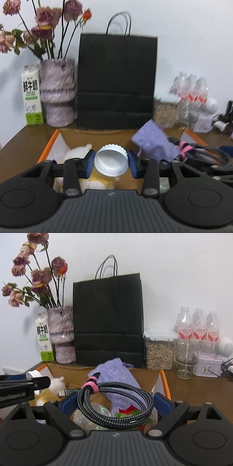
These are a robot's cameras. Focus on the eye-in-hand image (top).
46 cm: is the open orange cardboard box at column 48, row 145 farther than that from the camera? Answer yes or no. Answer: No
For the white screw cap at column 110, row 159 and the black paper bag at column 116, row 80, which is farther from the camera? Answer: The black paper bag
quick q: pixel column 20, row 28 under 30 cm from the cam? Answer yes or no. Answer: No
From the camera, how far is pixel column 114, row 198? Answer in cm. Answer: 5.3 cm
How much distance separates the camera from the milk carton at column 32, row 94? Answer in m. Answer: 0.421 m
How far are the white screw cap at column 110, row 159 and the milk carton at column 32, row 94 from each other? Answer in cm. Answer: 43.7 cm
